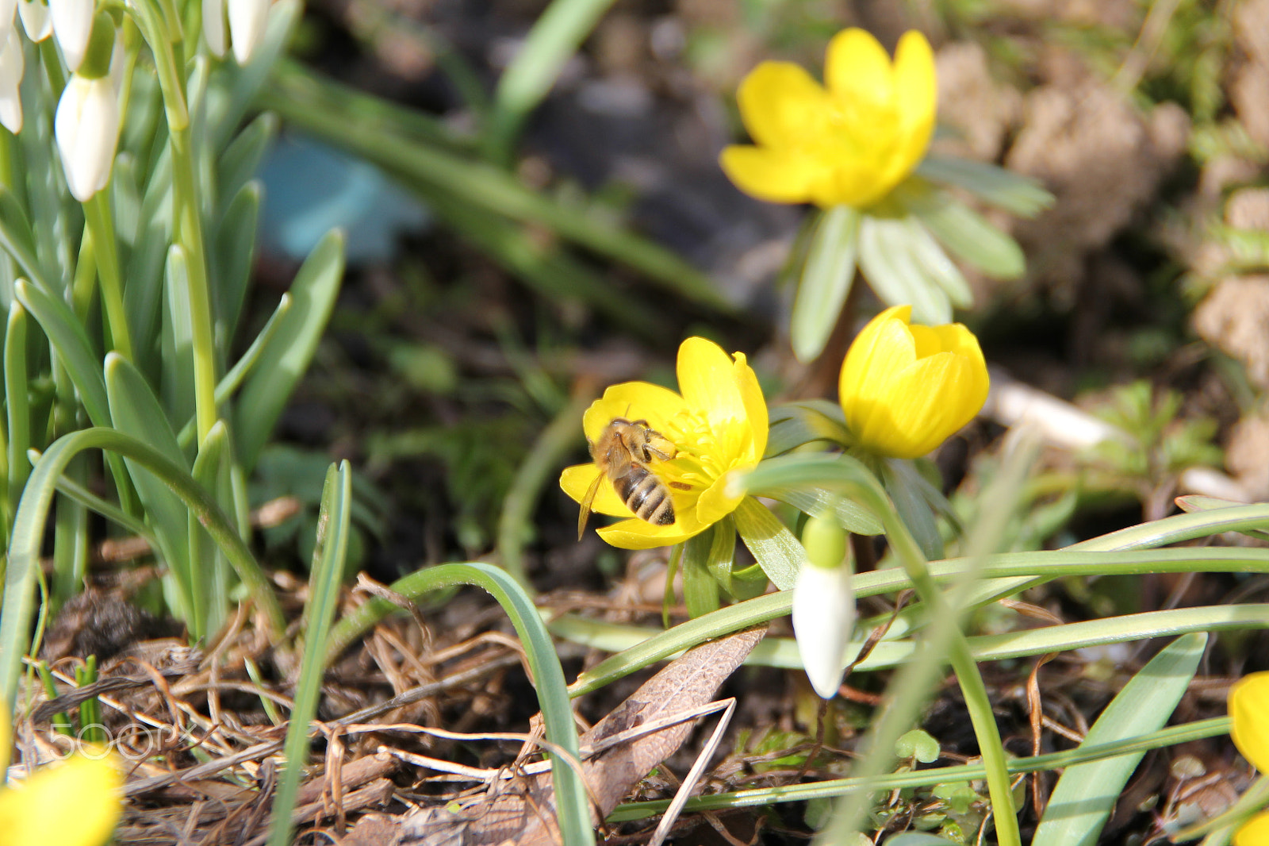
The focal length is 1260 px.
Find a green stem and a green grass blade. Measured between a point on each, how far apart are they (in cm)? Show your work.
Green stem: at (108, 271), depth ~ 21.5 cm
Green grass blade: at (151, 488), depth ~ 22.2 cm
Offset in the image plane ~ 3.8 cm
Depth offset = 22.2 - 21.5 = 0.7 cm
Straight-line distance = sqrt(offset in the image plane**2 + depth offset**2) = sqrt(3.8**2 + 0.7**2) = 3.9 cm
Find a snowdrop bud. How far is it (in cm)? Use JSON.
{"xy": [824, 606], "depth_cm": 16.9}
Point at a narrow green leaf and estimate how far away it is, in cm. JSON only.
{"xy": [538, 664], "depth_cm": 19.6}
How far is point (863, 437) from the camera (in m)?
0.22
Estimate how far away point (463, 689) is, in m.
0.24
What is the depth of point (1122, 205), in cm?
33.1
